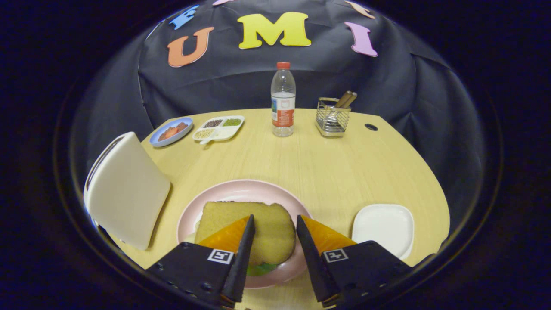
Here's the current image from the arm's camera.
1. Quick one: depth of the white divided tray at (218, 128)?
40.0 centimetres
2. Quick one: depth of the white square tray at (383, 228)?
15.3 centimetres
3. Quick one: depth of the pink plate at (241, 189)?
21.9 centimetres
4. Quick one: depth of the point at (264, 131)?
41.6 centimetres
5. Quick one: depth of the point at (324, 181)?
25.8 centimetres
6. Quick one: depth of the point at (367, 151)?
32.8 centimetres
